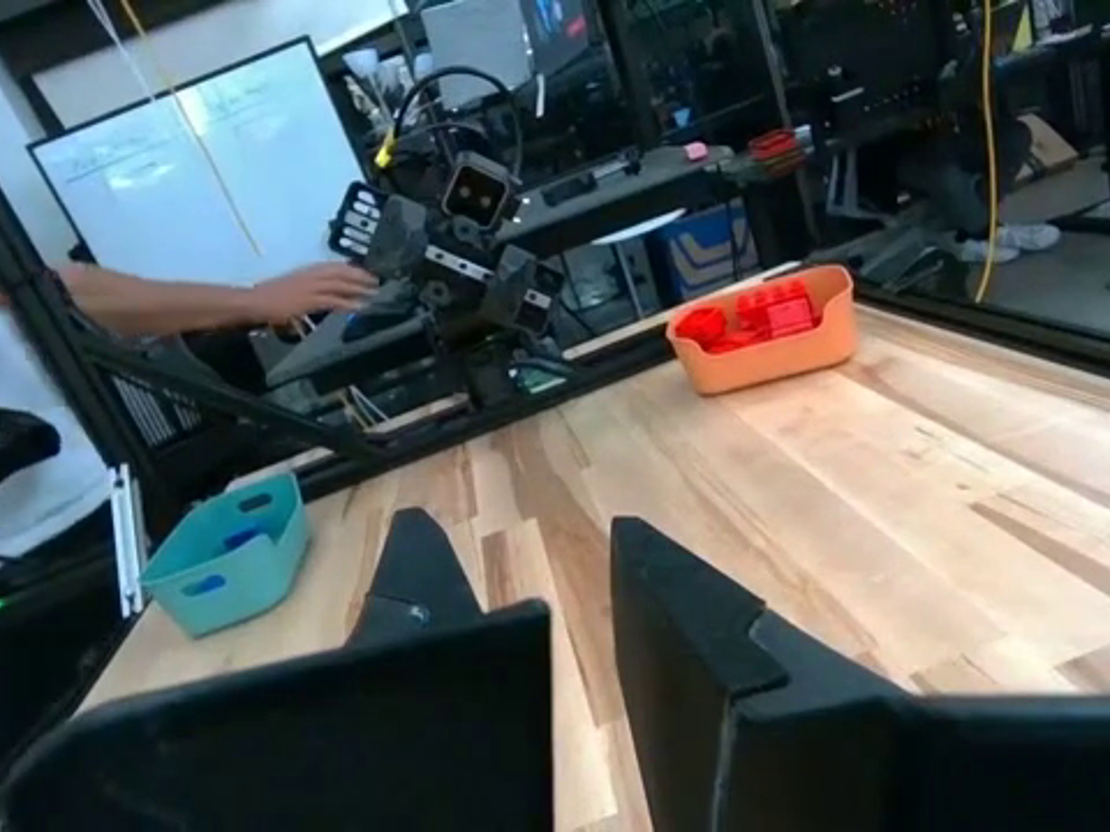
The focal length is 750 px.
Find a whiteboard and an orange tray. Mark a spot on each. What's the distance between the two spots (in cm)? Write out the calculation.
Whiteboard: pixel (128, 172), depth ≈ 306.4 cm
Orange tray: pixel (812, 350), depth ≈ 61.0 cm
Gap in the image plane ≈ 214.8 cm
Depth gap = 306.4 − 61.0 = 245.4 cm
Total distance = √(gap in the image plane² + depth gap²) = √(214.8² + 245.4²) = 326.1 cm
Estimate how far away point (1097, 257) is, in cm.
277.1
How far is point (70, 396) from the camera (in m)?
0.71
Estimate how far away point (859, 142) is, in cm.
229.3
